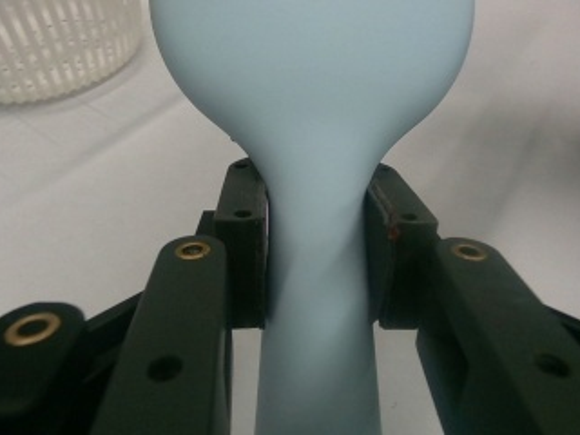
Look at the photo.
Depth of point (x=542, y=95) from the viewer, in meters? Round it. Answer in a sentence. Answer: Point (x=542, y=95) appears at a camera distance of 0.28 m.
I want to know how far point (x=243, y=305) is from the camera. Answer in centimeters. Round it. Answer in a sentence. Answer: The estimated depth of point (x=243, y=305) from the camera is 9 cm.
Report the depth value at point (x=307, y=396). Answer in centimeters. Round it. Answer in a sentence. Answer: Point (x=307, y=396) appears at a camera distance of 8 cm.
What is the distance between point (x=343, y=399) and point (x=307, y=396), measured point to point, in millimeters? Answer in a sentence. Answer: The straight-line distance between point (x=343, y=399) and point (x=307, y=396) is 8 mm.
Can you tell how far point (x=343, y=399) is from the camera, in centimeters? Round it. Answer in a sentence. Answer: Along the camera's viewing axis, point (x=343, y=399) is 8 cm out.
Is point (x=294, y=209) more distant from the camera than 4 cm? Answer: Yes
